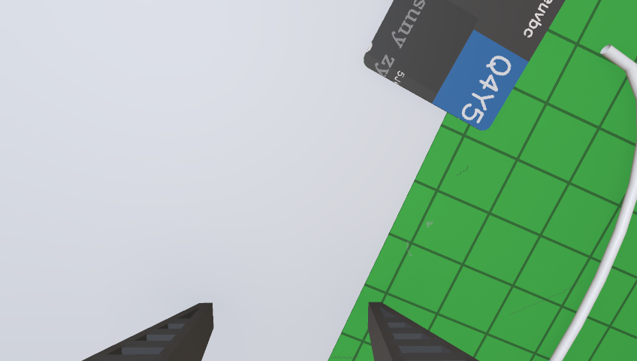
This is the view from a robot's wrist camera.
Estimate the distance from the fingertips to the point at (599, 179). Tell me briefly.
Roughly 13.1 cm.

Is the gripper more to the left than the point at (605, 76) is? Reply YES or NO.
YES

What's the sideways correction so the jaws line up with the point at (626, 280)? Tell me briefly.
Close to 13.6 cm to the right.

